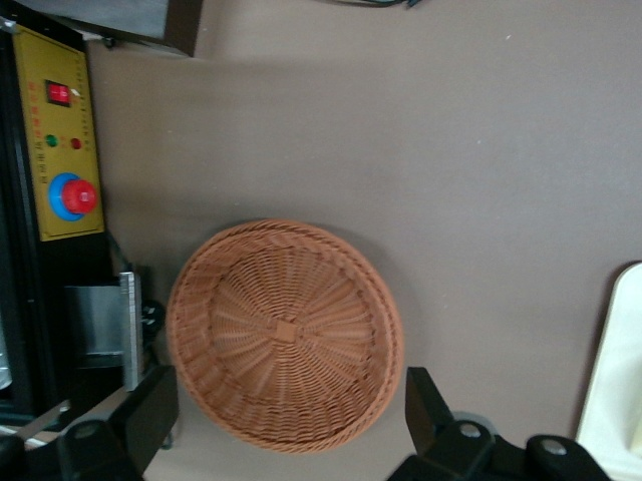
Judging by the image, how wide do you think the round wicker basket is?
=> 11.3 inches.
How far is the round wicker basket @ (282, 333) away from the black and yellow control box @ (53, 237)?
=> 11.4 inches.
